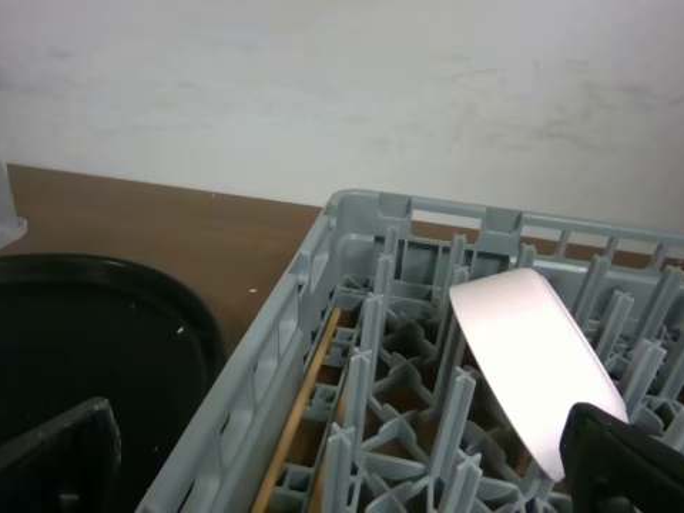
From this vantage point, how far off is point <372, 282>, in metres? 0.442 metres.
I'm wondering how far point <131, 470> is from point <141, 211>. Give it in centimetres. 40.2 centimetres.
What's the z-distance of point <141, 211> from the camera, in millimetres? 599 millimetres.
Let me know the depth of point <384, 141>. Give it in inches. 23.4 inches.
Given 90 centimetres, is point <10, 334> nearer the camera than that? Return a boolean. True
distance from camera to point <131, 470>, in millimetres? 271 millimetres.
